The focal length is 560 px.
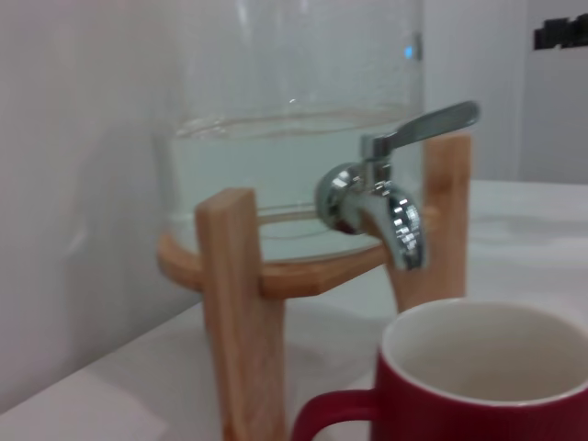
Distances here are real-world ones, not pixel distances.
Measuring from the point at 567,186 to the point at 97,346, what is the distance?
58.6 centimetres

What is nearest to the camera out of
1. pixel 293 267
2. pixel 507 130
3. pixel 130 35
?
pixel 293 267

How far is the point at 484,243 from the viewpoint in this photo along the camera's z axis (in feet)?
1.775

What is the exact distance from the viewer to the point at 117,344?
16.39 inches

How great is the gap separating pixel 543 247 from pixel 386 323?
0.205 m

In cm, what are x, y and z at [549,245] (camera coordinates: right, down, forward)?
(24.2, 2.1, 52.2)

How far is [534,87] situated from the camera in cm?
108.6

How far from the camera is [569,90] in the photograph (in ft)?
3.456

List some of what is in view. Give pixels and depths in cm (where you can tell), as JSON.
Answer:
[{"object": "faucet", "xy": [386, 197], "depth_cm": 22.6}, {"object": "cup", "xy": [478, 387]}]

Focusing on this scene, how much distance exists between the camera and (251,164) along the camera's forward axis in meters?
0.258

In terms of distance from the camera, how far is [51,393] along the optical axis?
0.356 m

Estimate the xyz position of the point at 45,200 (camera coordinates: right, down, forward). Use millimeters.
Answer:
(-153, -14, 358)

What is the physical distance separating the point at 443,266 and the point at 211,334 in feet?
0.557

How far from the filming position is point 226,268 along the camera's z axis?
0.751 feet

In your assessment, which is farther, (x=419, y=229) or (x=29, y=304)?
(x=29, y=304)

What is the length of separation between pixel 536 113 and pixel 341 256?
97.7 centimetres

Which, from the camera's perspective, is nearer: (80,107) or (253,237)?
(253,237)

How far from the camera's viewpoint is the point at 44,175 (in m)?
0.355
